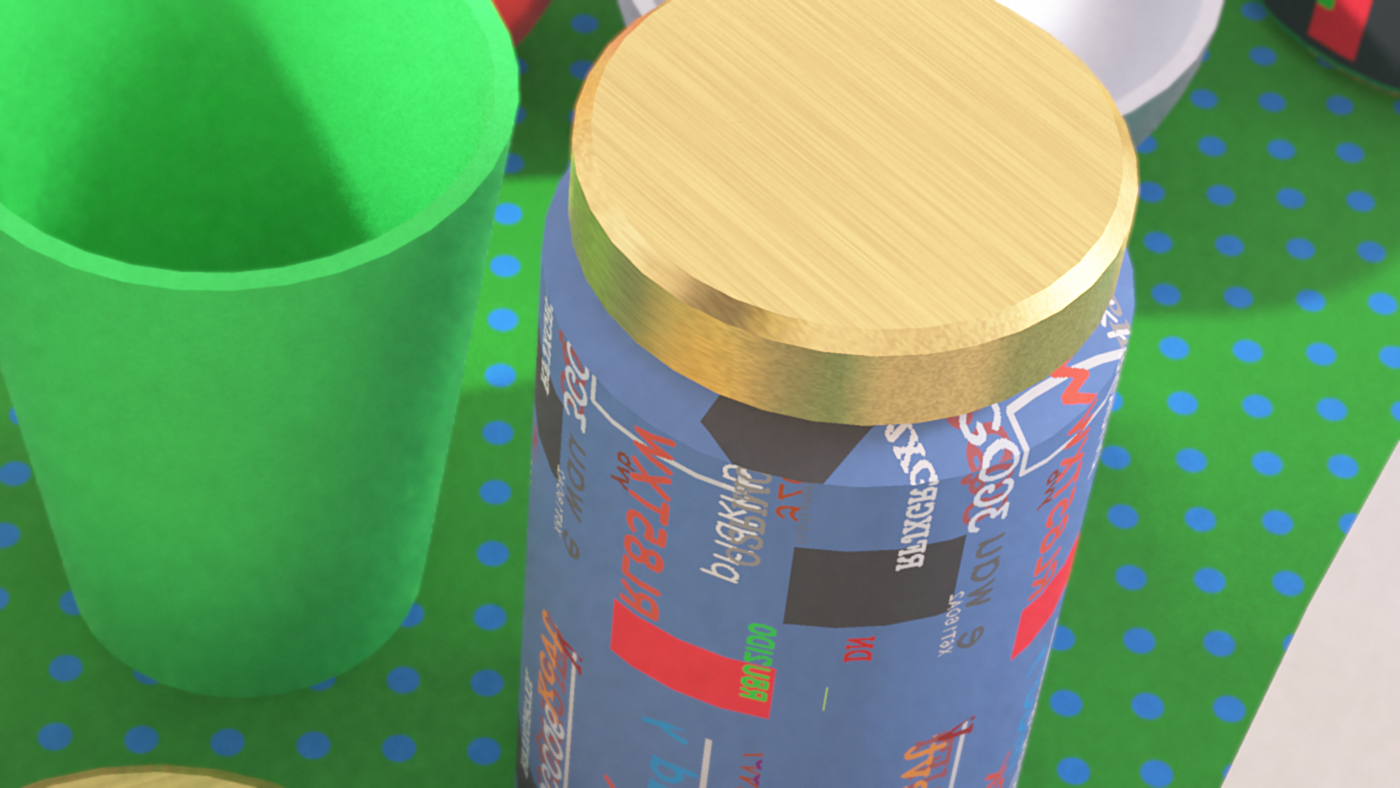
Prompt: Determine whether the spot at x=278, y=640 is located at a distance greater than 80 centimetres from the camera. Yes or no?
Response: no

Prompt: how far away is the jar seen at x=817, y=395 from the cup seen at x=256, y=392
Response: 9.0 centimetres

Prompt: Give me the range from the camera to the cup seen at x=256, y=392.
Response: 39.7 centimetres

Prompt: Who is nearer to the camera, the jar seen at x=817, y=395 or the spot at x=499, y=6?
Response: the jar seen at x=817, y=395

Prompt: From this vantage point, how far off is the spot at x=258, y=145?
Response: 45.4 centimetres

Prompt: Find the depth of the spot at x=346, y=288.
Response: 38.6 centimetres

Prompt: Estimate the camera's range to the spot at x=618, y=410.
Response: 35.2 centimetres

